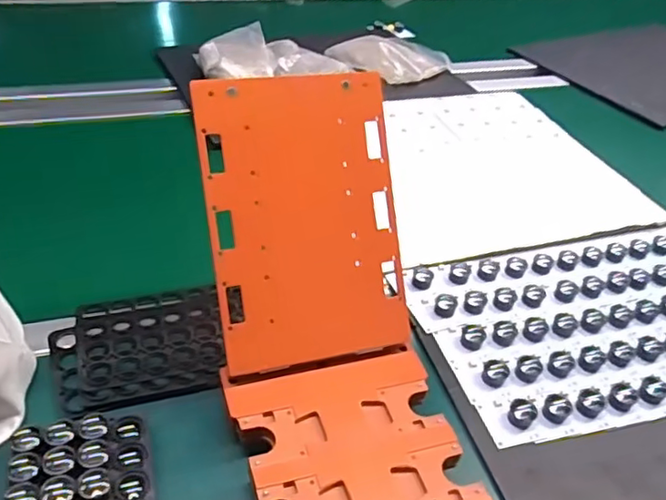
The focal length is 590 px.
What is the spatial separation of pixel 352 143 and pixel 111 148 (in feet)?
2.211

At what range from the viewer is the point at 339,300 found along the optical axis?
495 millimetres

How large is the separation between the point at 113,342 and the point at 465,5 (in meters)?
1.283

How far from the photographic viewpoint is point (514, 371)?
54.1 centimetres

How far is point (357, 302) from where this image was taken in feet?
1.641

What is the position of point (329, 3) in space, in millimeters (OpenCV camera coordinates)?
(-9, -622, 1493)

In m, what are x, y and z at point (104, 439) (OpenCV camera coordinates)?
(-0.168, 0.139, 0.422)

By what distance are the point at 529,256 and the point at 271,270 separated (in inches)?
13.08

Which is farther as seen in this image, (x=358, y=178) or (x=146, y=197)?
(x=146, y=197)

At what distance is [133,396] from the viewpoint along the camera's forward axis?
0.481 m

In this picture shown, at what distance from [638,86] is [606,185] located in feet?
1.710

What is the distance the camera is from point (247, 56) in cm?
93.2

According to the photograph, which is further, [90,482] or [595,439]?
[595,439]

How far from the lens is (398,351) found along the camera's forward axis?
0.518m

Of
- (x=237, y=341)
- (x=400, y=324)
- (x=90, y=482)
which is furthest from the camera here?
(x=400, y=324)

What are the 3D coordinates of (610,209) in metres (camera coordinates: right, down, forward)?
(0.376, -0.055, 0.819)

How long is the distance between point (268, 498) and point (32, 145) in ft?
2.663

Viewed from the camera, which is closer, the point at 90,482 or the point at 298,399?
the point at 90,482

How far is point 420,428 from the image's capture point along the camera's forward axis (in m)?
0.462

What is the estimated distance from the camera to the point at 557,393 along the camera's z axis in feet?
1.736

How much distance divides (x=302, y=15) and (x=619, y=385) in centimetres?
120.6

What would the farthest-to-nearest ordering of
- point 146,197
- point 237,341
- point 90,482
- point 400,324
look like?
point 146,197, point 400,324, point 237,341, point 90,482

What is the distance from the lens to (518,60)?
120.6 cm
